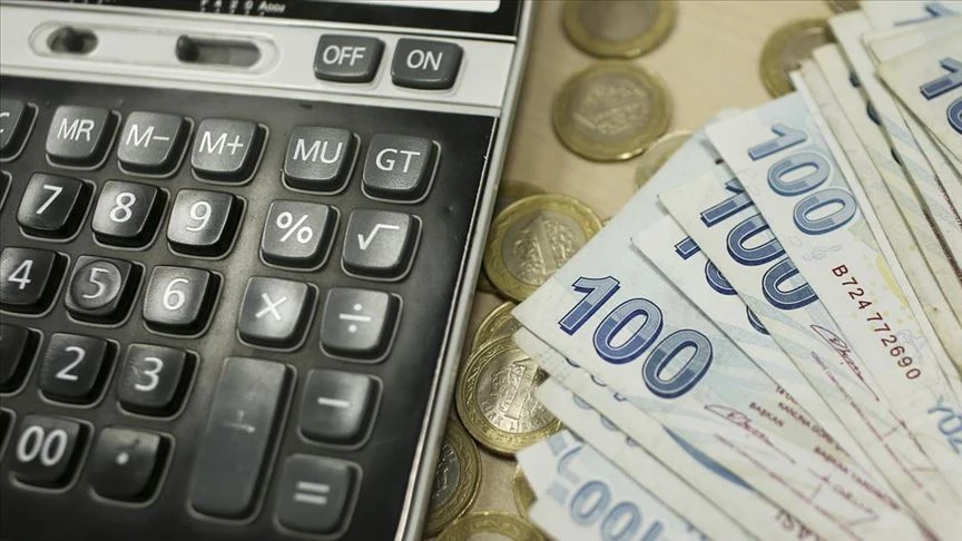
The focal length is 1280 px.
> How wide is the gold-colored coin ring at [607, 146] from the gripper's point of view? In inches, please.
Around 1.0 inches
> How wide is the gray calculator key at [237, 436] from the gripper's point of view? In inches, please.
Around 0.5 inches
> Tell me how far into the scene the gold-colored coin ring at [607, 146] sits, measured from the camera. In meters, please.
Around 0.280 meters
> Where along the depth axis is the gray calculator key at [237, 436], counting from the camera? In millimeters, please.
Around 223 millimeters
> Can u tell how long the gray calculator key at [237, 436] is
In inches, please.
Around 1.1 inches
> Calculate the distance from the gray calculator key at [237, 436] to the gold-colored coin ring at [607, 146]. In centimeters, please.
Around 10.6 centimeters
